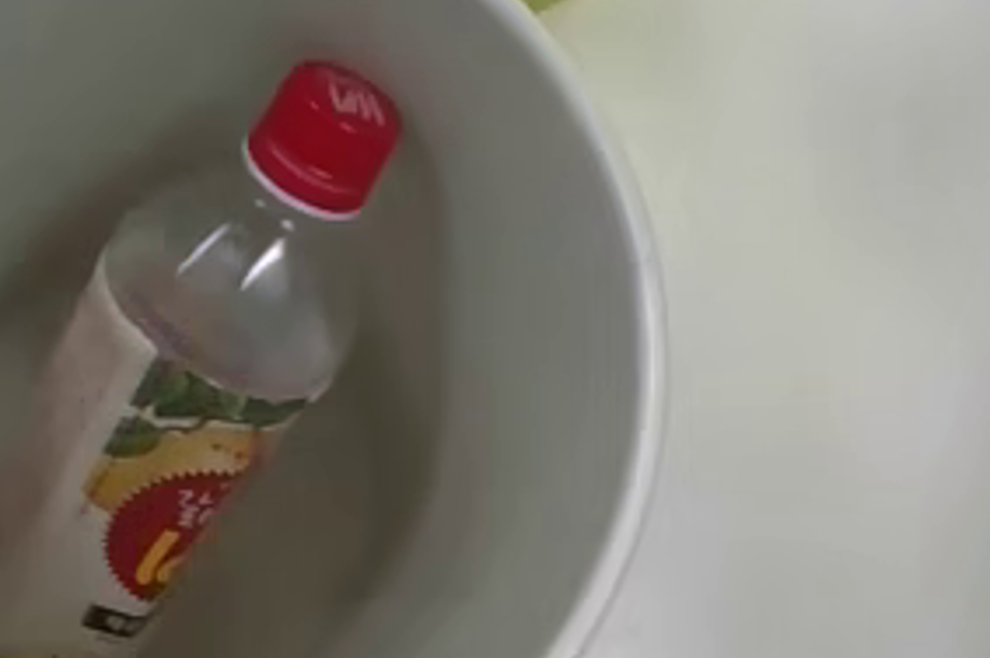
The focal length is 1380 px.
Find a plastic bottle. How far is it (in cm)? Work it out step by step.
Position in the image: (208, 323)
Opposite edges: (71, 321), (280, 433)
Span in the image = √((280 - 71)² + (433 - 321)²) = 237 px
Physical span ≈ 6.1 cm
Depth = focal length · physical span / span in the image = 1380 · 6.1 / 237 = 35.5 cm
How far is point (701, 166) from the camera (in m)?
0.543
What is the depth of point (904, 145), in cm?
56.1
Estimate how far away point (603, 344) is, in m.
0.289
